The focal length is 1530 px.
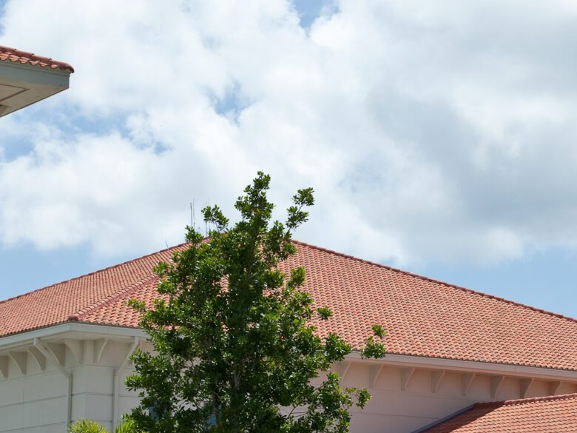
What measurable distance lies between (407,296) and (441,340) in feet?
10.4

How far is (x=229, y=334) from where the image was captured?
1727 cm

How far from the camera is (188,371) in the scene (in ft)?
57.8

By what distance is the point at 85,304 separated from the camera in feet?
126

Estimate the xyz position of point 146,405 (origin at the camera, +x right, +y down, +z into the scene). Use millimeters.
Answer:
(-1631, 2185, 17724)

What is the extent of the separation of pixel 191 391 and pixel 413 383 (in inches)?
938

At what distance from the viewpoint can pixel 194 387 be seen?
57.3 ft

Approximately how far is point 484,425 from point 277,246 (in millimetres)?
22867

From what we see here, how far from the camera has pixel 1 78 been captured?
3090cm

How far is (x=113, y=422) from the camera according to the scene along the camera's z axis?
115 feet

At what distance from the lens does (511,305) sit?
4738 cm

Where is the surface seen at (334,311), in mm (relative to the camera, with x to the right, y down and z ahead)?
(1219, 2517, 40391)

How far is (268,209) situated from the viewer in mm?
17838

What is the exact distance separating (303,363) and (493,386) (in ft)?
83.7

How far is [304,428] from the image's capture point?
17.4 metres

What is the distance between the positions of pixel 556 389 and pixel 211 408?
2750 cm

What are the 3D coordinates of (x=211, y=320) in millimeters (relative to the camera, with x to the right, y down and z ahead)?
(-868, 1189, 17496)

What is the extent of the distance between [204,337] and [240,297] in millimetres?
606
